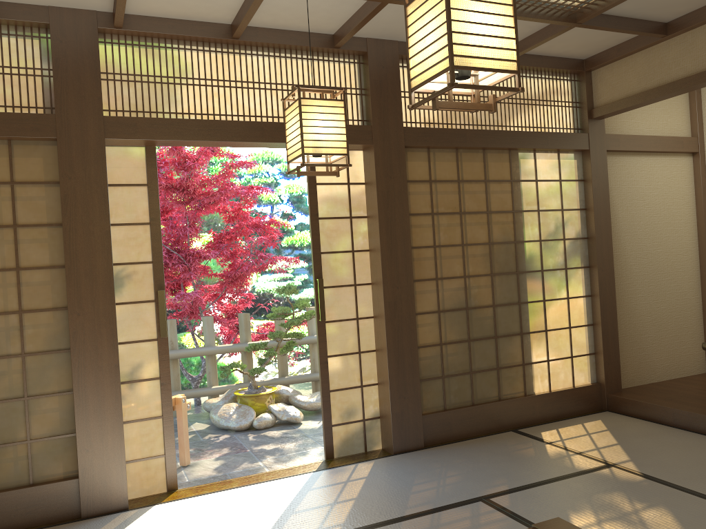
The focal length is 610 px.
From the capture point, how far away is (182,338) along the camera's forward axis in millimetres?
10030

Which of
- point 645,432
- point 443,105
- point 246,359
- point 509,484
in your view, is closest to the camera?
point 443,105

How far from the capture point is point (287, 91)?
4225 mm

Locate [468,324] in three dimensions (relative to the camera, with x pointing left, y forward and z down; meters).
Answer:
(-0.90, 4.76, 0.46)

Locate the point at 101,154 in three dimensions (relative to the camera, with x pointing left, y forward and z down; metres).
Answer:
(1.50, 3.65, -0.66)

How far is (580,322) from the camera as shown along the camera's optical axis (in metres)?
5.23

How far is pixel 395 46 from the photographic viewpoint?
176 inches

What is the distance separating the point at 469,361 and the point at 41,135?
131 inches

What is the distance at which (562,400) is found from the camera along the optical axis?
5.07 meters

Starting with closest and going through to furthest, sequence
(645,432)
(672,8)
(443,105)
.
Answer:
(443,105), (672,8), (645,432)

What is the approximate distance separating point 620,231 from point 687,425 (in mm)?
1739

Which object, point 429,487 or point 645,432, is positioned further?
point 645,432

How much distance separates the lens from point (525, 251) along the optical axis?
5.01 m

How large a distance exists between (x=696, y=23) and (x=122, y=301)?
4314 millimetres

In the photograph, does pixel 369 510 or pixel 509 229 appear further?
pixel 509 229

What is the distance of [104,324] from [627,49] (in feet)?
14.2

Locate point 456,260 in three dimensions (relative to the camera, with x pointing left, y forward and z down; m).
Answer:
(-0.81, 4.74, -0.03)

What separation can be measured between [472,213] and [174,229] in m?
3.84

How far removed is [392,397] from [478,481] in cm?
89

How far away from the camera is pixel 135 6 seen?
364 cm

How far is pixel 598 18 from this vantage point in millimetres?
4199

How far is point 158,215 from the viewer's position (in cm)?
396
